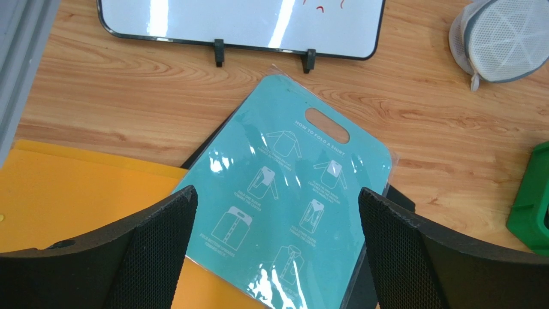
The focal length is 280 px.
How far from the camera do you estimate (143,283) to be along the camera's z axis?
3.55 inches

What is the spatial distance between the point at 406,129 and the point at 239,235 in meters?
0.345

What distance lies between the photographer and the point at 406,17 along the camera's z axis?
58.2cm

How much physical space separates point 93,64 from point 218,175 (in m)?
0.231

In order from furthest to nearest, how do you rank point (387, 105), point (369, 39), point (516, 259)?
point (387, 105) > point (369, 39) > point (516, 259)

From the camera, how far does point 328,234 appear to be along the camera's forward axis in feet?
1.255

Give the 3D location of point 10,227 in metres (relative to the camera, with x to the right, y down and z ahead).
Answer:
(-0.274, 0.072, 0.282)

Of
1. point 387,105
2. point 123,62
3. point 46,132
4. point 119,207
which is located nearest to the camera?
point 119,207

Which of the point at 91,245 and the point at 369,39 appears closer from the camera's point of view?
the point at 91,245

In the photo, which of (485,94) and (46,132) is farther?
(485,94)

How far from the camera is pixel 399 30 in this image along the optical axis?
56.4 centimetres

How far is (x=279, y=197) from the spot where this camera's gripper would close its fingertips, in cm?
22.9

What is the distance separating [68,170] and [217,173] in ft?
0.547

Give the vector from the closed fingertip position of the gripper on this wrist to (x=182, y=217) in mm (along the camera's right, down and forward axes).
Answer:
(-43, 8, -24)

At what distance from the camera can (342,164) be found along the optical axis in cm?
42.7

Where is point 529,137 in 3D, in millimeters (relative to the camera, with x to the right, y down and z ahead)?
(525, -41, 574)

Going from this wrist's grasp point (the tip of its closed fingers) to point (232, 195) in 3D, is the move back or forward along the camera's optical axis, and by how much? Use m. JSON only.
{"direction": "forward", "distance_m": 0.205}

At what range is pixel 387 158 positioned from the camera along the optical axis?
18.06 inches

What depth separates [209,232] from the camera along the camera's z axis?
12.96 inches

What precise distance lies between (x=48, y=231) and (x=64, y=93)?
6.87 inches

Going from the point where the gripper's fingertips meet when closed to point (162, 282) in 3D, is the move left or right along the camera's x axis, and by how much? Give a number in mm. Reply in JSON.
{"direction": "left", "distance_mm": 43}

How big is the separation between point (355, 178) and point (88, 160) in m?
0.356

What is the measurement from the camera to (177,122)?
0.382 m

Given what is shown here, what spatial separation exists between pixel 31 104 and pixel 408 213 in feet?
1.422

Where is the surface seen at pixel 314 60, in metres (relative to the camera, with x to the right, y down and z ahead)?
(0.057, -0.155, 0.444)

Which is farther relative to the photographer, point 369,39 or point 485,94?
point 485,94

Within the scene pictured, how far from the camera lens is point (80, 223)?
0.980 feet
